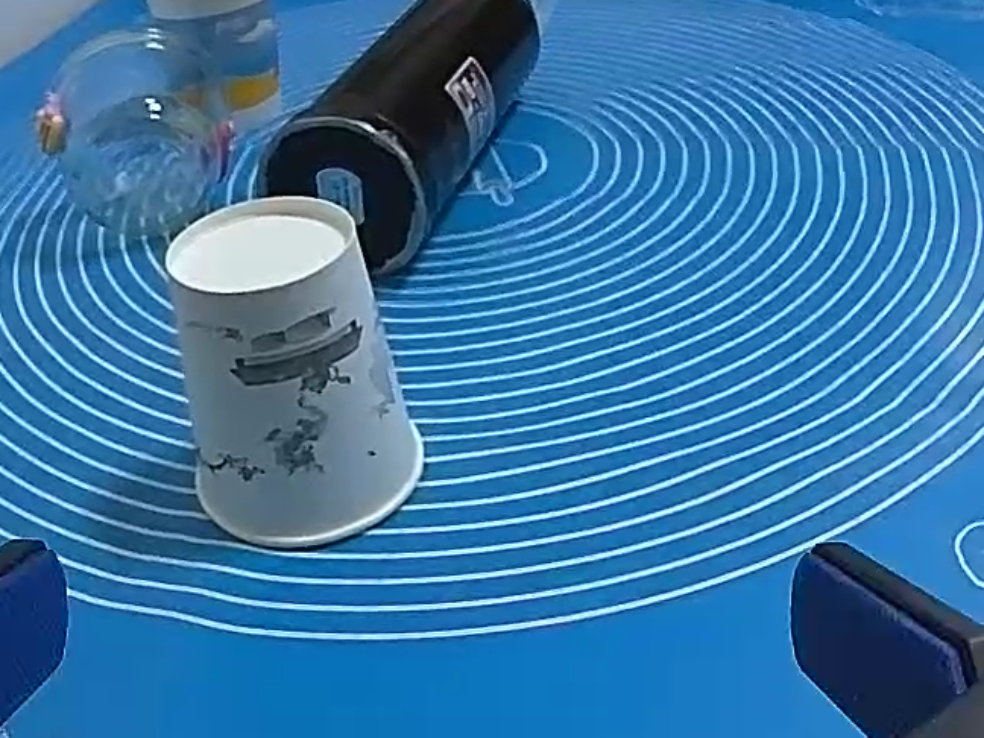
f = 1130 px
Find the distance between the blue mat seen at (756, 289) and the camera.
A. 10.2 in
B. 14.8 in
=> B. 14.8 in
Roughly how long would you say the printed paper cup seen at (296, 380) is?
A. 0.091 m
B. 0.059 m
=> A. 0.091 m
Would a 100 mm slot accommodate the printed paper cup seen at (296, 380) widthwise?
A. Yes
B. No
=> A. Yes
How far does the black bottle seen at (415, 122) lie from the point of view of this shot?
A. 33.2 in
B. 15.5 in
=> B. 15.5 in
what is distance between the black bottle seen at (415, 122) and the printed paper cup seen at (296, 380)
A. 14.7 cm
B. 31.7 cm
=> A. 14.7 cm
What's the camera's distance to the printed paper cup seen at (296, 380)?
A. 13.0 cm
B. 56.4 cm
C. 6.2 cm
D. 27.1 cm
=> D. 27.1 cm
